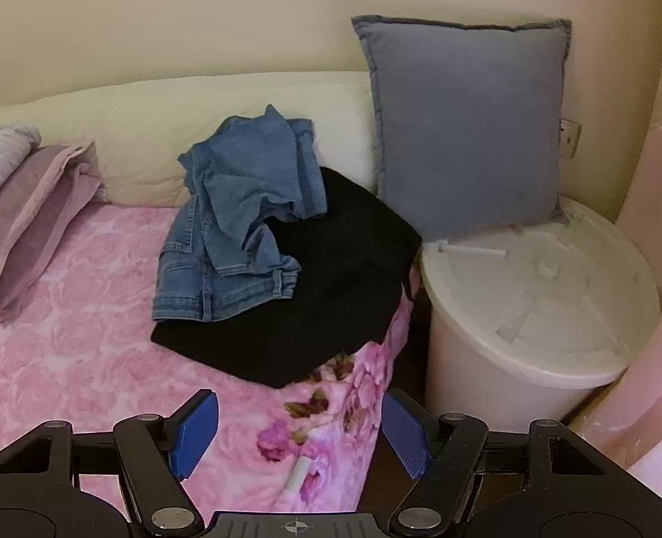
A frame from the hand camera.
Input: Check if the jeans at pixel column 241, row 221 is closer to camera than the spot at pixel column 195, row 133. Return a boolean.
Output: true
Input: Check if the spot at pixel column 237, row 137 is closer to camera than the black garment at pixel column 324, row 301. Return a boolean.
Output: false
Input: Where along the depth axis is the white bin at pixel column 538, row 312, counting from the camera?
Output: 64.2 cm
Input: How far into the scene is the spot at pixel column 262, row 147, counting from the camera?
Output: 70.2 cm
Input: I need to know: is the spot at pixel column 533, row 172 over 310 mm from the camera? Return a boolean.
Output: true
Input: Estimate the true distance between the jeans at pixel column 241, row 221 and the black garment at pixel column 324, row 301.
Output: 17.4 cm
